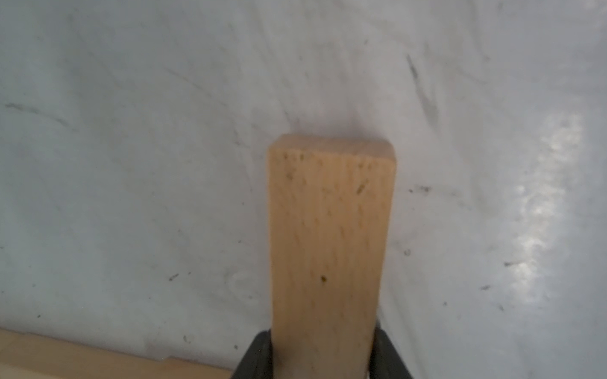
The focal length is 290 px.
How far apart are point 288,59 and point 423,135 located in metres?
0.038

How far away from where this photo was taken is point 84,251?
11.5 centimetres

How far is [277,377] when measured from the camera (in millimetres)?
90

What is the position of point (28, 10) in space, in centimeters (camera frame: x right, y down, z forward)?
(-7.7, -4.7, 8.5)

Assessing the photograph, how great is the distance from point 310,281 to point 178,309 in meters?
0.067

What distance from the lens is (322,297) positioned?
2.97 inches

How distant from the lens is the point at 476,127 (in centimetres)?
6.5

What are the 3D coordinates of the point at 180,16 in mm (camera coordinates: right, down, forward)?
(-31, -41, 74)

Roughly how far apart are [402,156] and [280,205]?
33 millimetres

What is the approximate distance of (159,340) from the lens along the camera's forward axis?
0.411ft

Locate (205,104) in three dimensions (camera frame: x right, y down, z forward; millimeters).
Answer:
(-27, -22, 81)

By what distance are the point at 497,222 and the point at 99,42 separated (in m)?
0.117

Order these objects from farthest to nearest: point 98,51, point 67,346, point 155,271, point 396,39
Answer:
point 67,346 → point 155,271 → point 98,51 → point 396,39

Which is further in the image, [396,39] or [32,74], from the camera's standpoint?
[32,74]

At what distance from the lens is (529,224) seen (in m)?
0.070

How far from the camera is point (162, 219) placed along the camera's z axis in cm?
10.0

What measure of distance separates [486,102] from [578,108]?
0.062 feet

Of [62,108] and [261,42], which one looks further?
[62,108]

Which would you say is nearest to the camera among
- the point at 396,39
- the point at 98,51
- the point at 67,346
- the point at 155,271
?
the point at 396,39

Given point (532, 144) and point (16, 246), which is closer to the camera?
point (532, 144)

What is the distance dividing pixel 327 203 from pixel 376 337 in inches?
1.90

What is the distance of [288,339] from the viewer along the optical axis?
83 millimetres

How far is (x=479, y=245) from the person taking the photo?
0.076m
